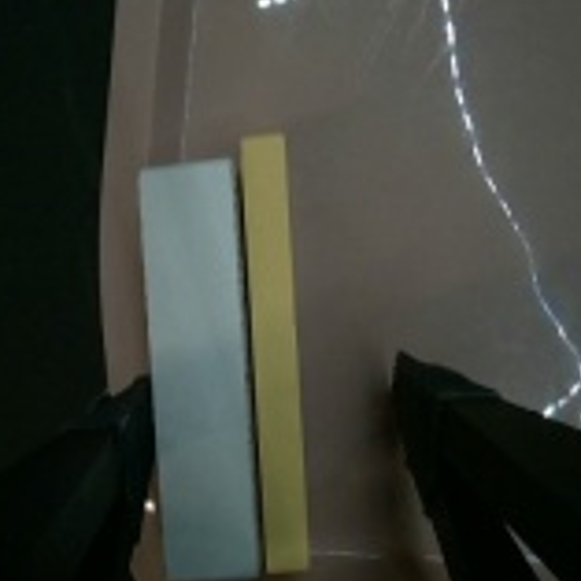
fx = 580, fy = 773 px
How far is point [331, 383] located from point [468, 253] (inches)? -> Estimated: 1.9 in.
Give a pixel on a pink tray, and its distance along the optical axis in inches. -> [508, 79], 6.8 in
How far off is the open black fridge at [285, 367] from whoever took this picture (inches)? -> I can't find the open black fridge in this picture.
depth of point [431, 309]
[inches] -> 6.6 in, roughly.
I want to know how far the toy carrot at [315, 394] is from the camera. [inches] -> I'd need a view that shows the toy carrot, and this one doesn't.
